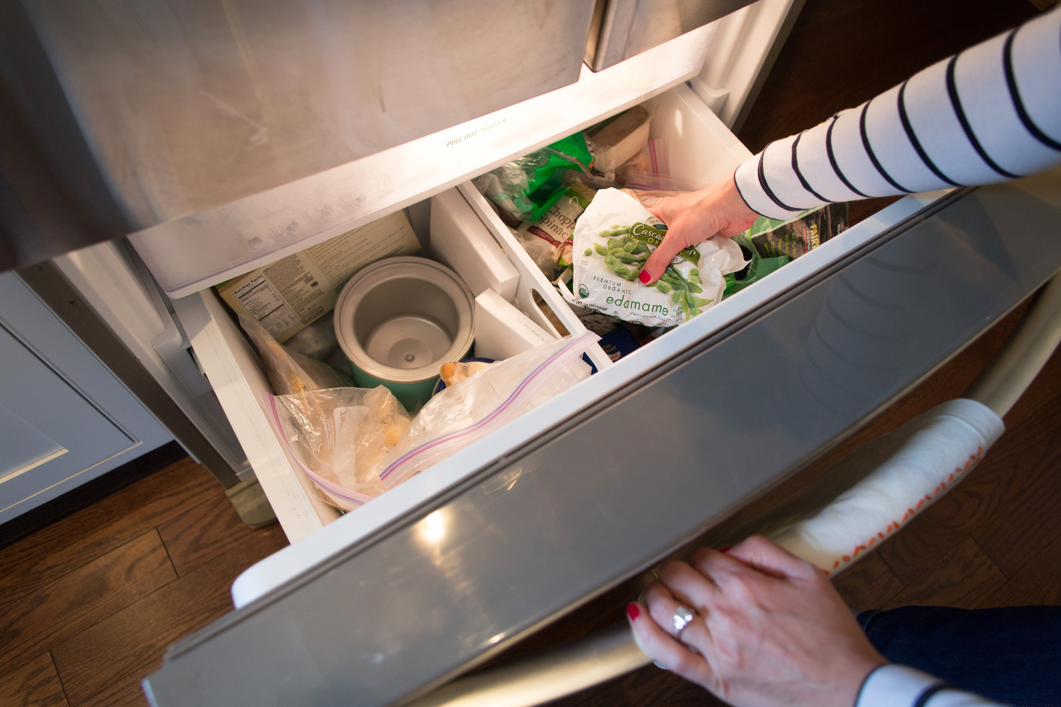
the bag of frozen edamame at (626, 255) to the point at (908, 149) depth separation: 192 millimetres
farther of the teal ice cream bowl at (403, 325) and the green frozen vegetable bag at (542, 175): the teal ice cream bowl
shallower of the point at (973, 88) and the point at (230, 506): the point at (973, 88)
the bag of frozen edamame at (626, 255)–the teal ice cream bowl at (403, 325) distance: 381 millimetres
